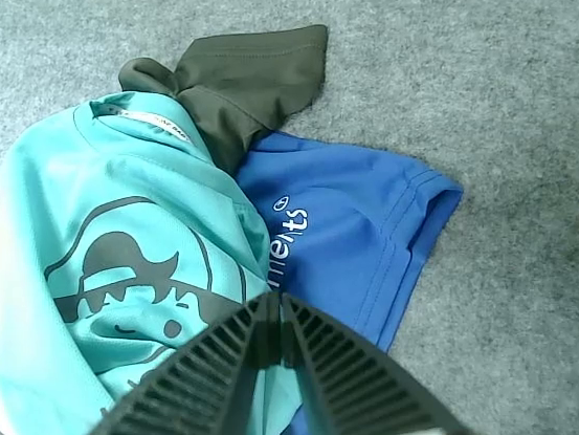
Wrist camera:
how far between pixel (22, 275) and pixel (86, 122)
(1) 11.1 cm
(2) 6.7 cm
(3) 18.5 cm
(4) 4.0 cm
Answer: 1
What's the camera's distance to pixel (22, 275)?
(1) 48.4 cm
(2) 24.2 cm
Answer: 2
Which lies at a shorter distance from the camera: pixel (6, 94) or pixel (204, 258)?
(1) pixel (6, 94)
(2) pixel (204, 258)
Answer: 2
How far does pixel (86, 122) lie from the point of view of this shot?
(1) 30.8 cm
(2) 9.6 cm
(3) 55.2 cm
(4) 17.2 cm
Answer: 1
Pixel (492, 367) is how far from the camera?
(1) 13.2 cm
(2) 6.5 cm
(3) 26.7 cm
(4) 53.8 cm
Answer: 3
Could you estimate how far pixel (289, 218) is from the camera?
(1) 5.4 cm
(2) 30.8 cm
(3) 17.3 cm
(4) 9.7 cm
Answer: 2
